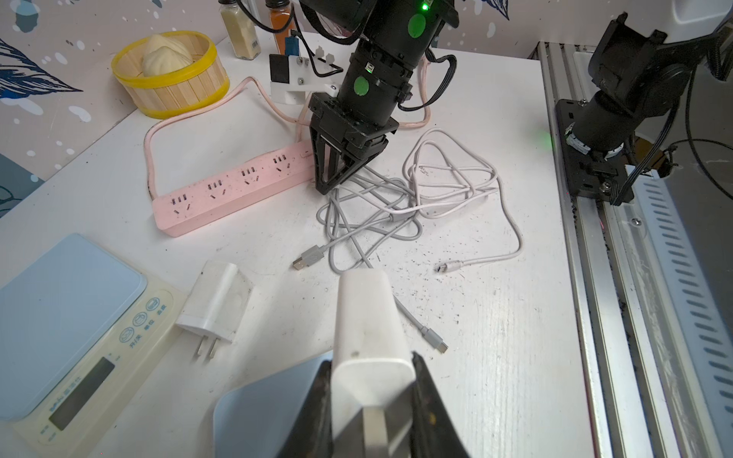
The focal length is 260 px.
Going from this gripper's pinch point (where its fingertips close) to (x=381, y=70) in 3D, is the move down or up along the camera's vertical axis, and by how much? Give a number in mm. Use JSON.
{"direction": "up", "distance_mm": 177}

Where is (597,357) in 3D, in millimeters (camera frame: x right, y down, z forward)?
(222, 119, 245)

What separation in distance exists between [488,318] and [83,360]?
0.375m

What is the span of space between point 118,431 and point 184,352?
66mm

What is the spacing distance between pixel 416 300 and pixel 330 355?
103 millimetres

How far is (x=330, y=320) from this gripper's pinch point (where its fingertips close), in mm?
174

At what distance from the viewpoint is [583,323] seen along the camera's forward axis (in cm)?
25.4

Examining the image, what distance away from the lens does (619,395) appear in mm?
223

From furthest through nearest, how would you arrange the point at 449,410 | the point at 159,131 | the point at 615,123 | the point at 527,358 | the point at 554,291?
the point at 159,131
the point at 615,123
the point at 554,291
the point at 527,358
the point at 449,410

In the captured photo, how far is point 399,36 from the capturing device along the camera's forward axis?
0.691 ft

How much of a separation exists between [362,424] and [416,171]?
0.323m

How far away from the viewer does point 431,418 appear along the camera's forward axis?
0.066 meters

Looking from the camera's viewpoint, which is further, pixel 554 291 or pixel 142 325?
pixel 554 291

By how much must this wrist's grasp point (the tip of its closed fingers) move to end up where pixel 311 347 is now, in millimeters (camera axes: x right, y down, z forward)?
(-51, 61, 153)

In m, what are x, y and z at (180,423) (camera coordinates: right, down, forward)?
(-0.157, 0.159, 0.219)

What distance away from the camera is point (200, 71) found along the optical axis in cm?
42.6

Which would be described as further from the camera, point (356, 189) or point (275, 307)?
point (356, 189)

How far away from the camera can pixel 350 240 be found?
0.311 meters

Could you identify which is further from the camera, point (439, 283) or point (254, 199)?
point (254, 199)

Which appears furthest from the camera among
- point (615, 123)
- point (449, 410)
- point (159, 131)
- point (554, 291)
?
point (159, 131)

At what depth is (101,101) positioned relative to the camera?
46.0cm

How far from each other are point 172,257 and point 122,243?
0.072m

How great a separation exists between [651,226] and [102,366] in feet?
1.935

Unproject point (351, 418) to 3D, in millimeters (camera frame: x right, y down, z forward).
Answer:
(-4, 55, 78)

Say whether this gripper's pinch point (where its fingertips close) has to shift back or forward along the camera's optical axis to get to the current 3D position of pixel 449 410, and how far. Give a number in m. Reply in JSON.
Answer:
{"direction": "forward", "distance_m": 0.124}

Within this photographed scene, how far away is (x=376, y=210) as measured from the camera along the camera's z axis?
33.3 centimetres

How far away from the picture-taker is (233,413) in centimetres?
19.3
